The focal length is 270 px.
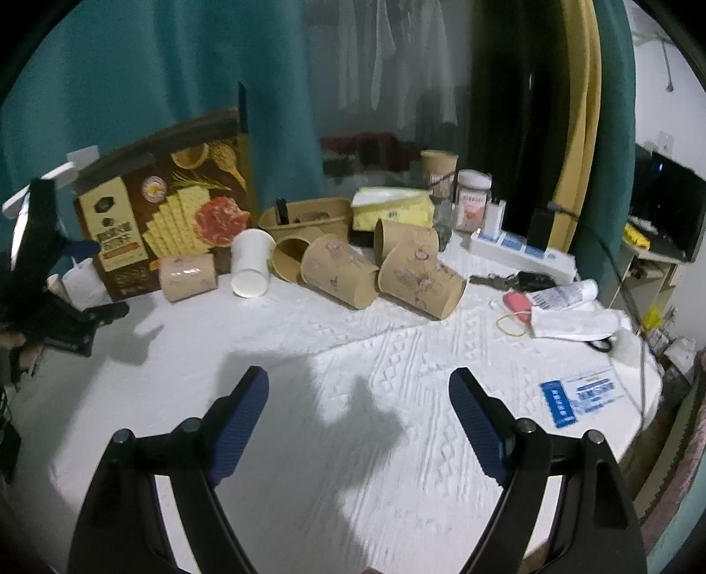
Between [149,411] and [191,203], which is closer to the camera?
[149,411]

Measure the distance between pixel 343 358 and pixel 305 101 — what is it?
0.407 m

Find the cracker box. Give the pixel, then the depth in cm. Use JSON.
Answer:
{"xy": [167, 220], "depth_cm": 33.8}

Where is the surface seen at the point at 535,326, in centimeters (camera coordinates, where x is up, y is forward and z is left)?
(-3.8, 27.2, -21.6)

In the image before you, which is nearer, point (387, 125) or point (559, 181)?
point (559, 181)

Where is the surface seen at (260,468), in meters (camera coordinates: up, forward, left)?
(-0.142, 0.181, 0.078)

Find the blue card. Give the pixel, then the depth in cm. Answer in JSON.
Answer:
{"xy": [578, 395], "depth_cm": 19.9}

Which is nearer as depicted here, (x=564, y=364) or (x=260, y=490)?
(x=260, y=490)

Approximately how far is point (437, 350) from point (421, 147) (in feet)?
3.249

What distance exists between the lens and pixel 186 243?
1.217 feet

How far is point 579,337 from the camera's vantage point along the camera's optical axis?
0.820 ft

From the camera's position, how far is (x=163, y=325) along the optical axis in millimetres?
323

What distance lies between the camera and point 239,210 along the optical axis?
1.225 ft

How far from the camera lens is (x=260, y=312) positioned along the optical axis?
34.0 cm

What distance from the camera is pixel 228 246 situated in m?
0.399

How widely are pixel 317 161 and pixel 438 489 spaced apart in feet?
1.691

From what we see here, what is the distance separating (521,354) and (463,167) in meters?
1.012

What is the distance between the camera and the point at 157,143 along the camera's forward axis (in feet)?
0.877

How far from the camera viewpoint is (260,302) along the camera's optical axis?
14.05 inches
